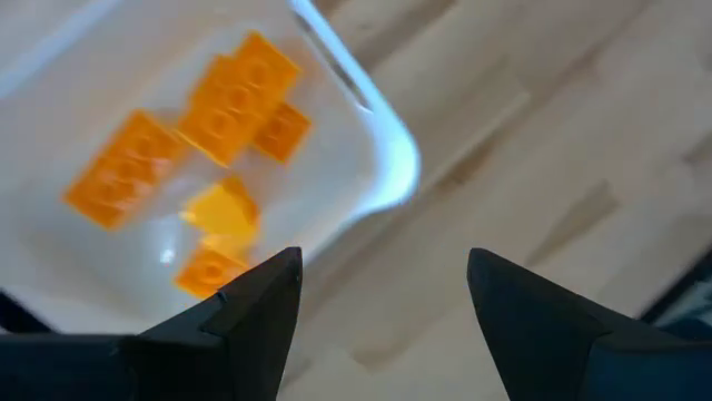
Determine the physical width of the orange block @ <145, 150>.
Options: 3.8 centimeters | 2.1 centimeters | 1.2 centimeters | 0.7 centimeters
3.8 centimeters
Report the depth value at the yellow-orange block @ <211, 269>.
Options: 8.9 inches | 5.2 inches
8.9 inches
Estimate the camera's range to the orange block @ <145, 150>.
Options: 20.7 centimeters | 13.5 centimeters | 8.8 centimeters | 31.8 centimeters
20.7 centimeters
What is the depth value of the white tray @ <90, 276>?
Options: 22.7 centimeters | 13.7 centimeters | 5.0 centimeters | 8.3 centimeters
22.7 centimeters
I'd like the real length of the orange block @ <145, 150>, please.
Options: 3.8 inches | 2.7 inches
2.7 inches
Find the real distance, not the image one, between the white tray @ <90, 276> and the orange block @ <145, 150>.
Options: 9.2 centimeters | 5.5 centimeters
9.2 centimeters
